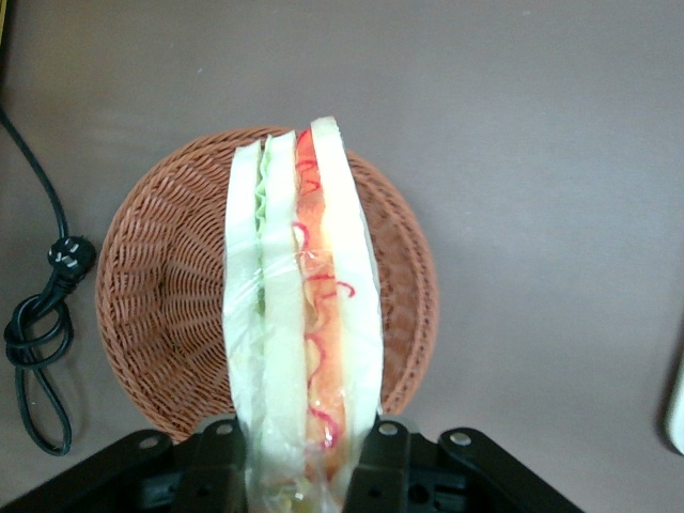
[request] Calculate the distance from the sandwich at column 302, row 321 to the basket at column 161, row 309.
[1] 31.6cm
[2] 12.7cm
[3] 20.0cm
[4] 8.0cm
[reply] [1] 31.6cm
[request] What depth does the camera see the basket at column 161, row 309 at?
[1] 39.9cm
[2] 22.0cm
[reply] [1] 39.9cm
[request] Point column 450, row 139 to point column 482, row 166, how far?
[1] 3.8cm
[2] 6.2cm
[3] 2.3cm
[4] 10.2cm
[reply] [1] 3.8cm
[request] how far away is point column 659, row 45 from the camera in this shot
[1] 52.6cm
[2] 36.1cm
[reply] [2] 36.1cm
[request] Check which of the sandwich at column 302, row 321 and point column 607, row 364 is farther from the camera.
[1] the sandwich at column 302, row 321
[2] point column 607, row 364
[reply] [2] point column 607, row 364
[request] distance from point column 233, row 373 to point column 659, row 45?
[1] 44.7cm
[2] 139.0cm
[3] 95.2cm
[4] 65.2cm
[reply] [1] 44.7cm
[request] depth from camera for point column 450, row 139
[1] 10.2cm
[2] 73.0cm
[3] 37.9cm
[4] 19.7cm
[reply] [3] 37.9cm
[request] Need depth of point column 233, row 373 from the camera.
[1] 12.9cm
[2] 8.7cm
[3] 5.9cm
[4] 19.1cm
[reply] [1] 12.9cm
